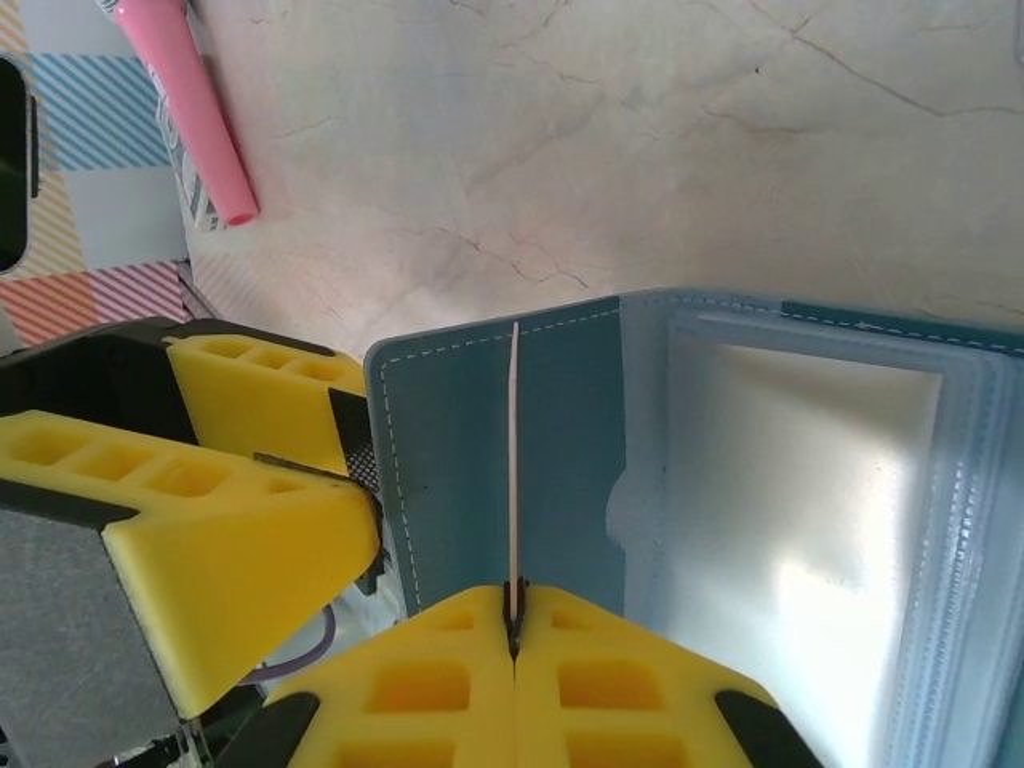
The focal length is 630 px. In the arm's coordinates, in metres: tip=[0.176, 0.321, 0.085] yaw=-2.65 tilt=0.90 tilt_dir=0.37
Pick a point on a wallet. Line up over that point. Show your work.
Wallet: pixel (776, 480)
Where the gripper would land: (784, 469)
Offset right in the image ≈ -0.002 m
Offset up in the image ≈ -0.004 m
Image right, in the arm's axes = (cos(yaw), sin(yaw)) = (cos(-2.65), sin(-2.65)) = (-0.882, -0.472)
Image up, in the arm's axes = (-sin(yaw), cos(yaw)) = (0.472, -0.882)
Move = offset right × image right + offset up × image up = -0.002 × (-0.882, -0.472) + (-0.004) × (0.472, -0.882) = (0.000, 0.004) m
Goal = tip + move = (0.176, 0.321) + (0.000, 0.004) = (0.176, 0.325) m
Length of the move = √(0.000² + 0.004²) = 0.004 m
Lined up already (within 0.02 m)? 0.004 < 0.02, so yes
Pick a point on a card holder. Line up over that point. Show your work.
Card holder: pixel (852, 444)
Where the gripper would land: (784, 469)
Offset right in the image ≈ 0.012 m
Offset up in the image ≈ 0.010 m
Image right, in the arm's axes = (cos(yaw), sin(yaw)) = (cos(-2.65), sin(-2.65)) = (-0.882, -0.472)
Image up, in the arm's axes = (-sin(yaw), cos(yaw)) = (0.472, -0.882)
Move = offset right × image right + offset up × image up = 0.012 × (-0.882, -0.472) + 0.010 × (0.472, -0.882) = (-0.006, -0.014) m
Goal = tip + move = (0.176, 0.321) + (-0.006, -0.014) = (0.170, 0.307) m
Length of the move = √((-0.006)² + (-0.014)²) = 0.015 m
Lined up already (within 0.02 m)? 0.015 < 0.02, so yes
